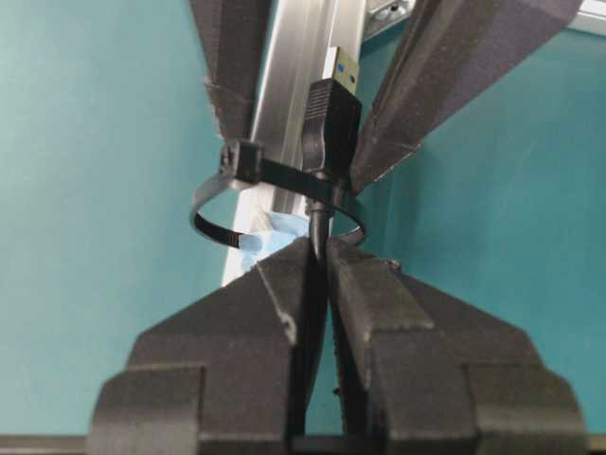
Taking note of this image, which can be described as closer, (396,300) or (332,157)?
(396,300)

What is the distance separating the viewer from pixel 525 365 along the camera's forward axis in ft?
0.242

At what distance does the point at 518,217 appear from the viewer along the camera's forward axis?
218mm

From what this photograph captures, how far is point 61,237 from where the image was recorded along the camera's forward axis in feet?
0.658

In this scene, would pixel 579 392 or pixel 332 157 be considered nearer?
pixel 332 157

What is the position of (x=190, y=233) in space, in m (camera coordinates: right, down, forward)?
(-0.036, -0.001, 0.205)

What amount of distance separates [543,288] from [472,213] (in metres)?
0.035

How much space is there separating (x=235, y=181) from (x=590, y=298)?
0.521ft

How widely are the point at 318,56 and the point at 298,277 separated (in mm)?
98

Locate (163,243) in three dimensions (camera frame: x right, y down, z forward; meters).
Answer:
(-0.045, 0.002, 0.203)

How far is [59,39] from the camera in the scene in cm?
21.8

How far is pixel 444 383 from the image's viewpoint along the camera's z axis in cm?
7.1

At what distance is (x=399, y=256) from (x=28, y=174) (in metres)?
0.127

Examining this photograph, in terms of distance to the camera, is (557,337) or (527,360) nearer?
(527,360)

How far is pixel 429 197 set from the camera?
21.7cm

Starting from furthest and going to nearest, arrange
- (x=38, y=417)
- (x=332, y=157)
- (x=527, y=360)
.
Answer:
(x=38, y=417) > (x=332, y=157) > (x=527, y=360)

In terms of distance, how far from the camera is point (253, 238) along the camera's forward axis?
0.173 m

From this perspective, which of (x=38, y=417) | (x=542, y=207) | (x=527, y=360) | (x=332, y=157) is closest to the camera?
(x=527, y=360)

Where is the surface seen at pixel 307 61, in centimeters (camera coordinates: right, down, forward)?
(0.2, -5.3, 18.7)

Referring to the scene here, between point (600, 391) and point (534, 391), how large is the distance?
0.517ft

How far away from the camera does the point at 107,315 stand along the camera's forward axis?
0.642 feet

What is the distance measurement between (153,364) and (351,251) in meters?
0.066

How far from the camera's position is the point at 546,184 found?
0.730ft
